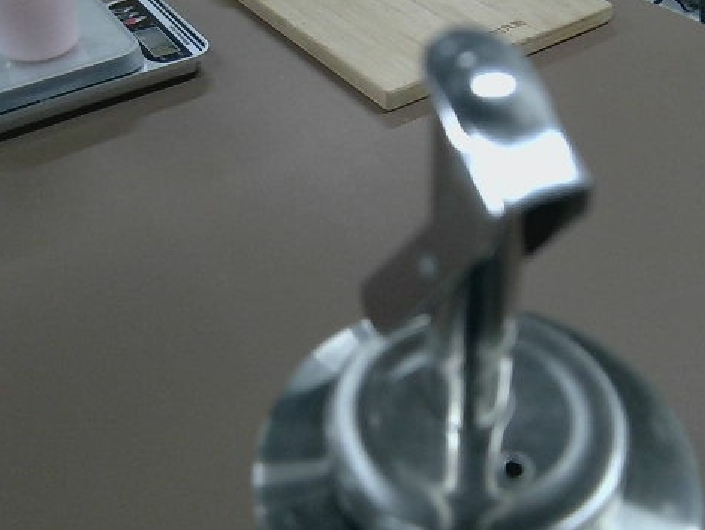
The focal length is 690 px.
> Tell me the distance between the camera and point [295, 217].
I'd estimate 0.426 m.
> Along the viewing direction, how far away is point [141, 457]?
The camera is 0.315 m from point [141, 457].
> How much distance lies between point [147, 463] and point [81, 407], point to point?
Approximately 0.049 m.
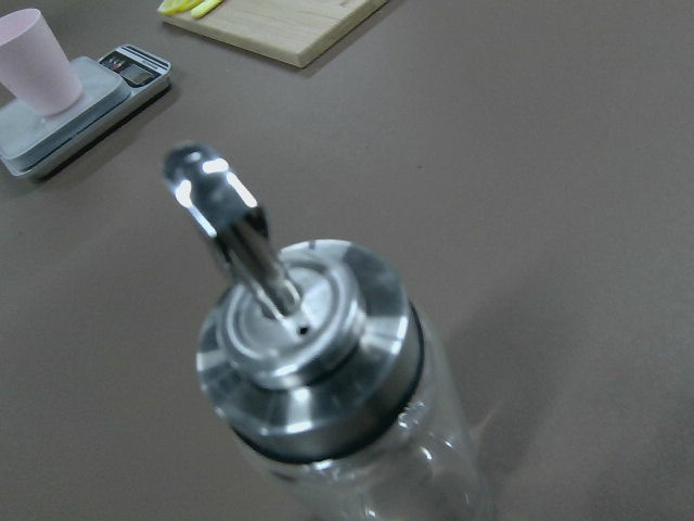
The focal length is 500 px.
> Tell me the distance between the camera and point [313, 390].
I'd estimate 0.110 m.
> Along the viewing direction, how far away is point [414, 27]?
The camera is 0.497 m from point [414, 27].
> How much distance lies between point [229, 454] and point [612, 104], point to point?
Approximately 0.343 m.
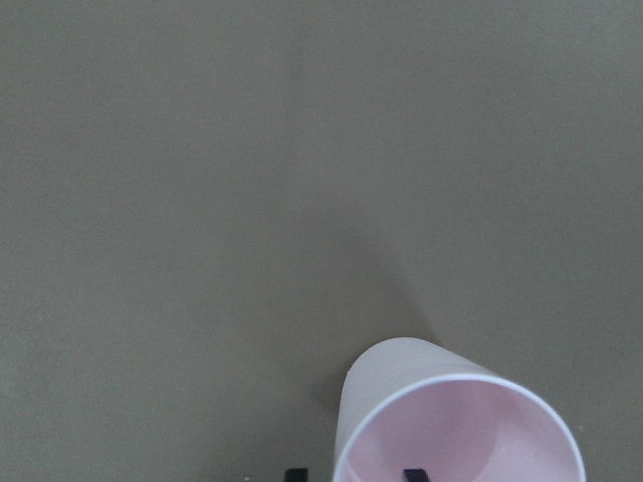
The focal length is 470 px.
> Tell me the distance between the camera and point [268, 238].
I'd estimate 0.210 m.
> Along the viewing direction, how far away is point [270, 90]?
The camera is 0.205 m from point [270, 90].
> How much distance lies between point [114, 427] and point [186, 224], point to point?
Approximately 0.100 m.
